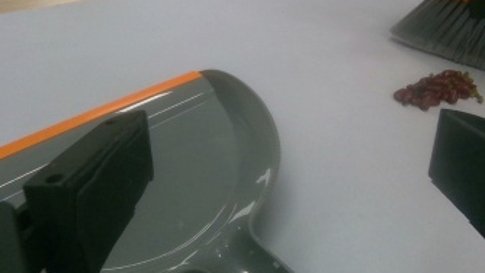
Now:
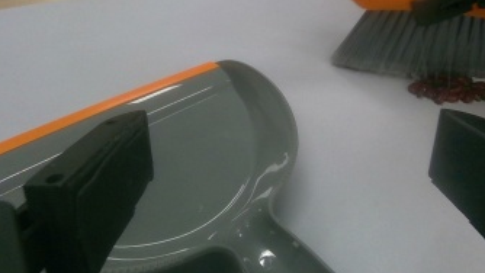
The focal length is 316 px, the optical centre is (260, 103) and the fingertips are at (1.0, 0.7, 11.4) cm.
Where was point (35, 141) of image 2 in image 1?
[16, 154]
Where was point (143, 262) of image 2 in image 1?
out of view
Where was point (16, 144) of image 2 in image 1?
out of view
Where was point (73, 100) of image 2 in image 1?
[55, 111]
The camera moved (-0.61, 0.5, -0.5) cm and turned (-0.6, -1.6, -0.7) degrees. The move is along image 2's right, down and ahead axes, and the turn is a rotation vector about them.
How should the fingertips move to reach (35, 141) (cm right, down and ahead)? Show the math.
Match in image 1: (16, 154)
Lens distortion: small
Without the rotation = (16, 154) rotated by (0.6, 1.6, 0.7) degrees = (30, 147)
Disparity in y = 147 - 141 = 6 px, too small to triangulate
Depth by eye ≈ 19.6 cm
Right of the camera ≈ -14.1 cm
Down from the camera ≈ 2.4 cm
Offset = (right, down, depth) - fingertips = (-14.1, 2.4, 19.6) - (1.0, 0.7, 11.4) = (-15.1, 1.7, 8.2) cm
Would closing now pinch that exact spot? no
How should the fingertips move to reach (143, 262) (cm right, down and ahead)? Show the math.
Match in image 1: out of view, so can't triangulate
Depth by eye ≈ 15.5 cm
Right of the camera = (x - centre x) · depth / focal length = (143 - 260) · 15.5 / 316 = -5.7 cm
Down from the camera = (y - centre y) · depth / focal length = (262 - 103) · 15.5 / 316 = 7.8 cm
Offset = (right, down, depth) - fingertips = (-5.7, 7.8, 15.5) - (1.0, 0.7, 11.4) = (-6.7, 7.1, 4.1) cm
Would closing now pinch that exact spot? no
